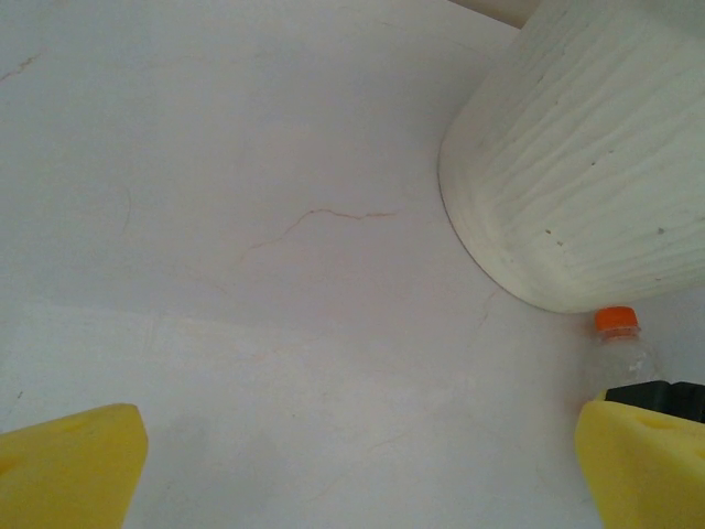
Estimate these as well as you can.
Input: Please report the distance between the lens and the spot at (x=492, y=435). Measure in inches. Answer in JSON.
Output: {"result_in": 12.0}
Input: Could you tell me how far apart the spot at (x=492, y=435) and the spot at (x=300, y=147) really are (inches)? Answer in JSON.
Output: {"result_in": 10.0}
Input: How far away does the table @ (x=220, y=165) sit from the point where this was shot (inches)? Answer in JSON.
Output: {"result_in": 12.0}
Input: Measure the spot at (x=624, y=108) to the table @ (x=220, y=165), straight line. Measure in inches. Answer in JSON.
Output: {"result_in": 9.8}
